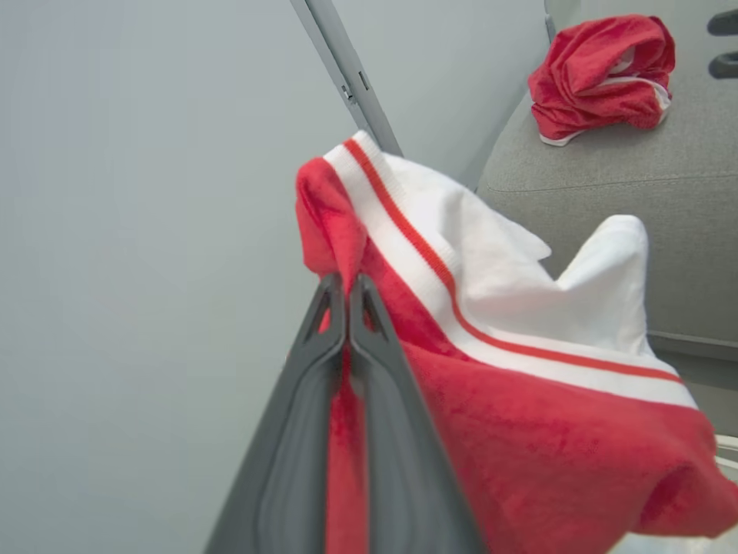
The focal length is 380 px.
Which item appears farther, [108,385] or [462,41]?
[462,41]

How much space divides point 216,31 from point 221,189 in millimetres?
197

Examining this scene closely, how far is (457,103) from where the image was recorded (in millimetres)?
855

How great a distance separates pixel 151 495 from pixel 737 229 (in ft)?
2.195

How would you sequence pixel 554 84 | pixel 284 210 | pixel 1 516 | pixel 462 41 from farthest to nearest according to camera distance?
pixel 462 41 > pixel 284 210 > pixel 554 84 > pixel 1 516

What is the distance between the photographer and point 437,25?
0.774 meters

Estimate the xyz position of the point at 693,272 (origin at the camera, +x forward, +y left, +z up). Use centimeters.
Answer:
(39.9, -32.9, 0.4)

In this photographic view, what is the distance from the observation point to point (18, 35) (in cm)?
29.6

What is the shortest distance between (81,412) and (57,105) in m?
0.311

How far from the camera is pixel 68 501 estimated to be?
0.357 meters

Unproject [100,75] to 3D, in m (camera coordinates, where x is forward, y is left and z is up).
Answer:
(0.351, 0.276, 0.209)

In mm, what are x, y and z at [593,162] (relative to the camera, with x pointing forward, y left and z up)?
(429, -248, 126)

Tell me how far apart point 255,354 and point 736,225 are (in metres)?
0.542

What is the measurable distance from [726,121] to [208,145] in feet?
1.779

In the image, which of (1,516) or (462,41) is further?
(462,41)

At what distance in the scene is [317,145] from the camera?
57.7 centimetres

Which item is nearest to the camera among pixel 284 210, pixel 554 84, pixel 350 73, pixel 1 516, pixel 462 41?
pixel 1 516

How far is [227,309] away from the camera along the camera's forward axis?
1.579 feet

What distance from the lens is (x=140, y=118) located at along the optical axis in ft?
1.262

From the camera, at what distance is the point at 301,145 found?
0.556m

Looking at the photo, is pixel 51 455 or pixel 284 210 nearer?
pixel 51 455

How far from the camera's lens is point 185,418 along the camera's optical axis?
1.469 feet

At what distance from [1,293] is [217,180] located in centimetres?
25.2
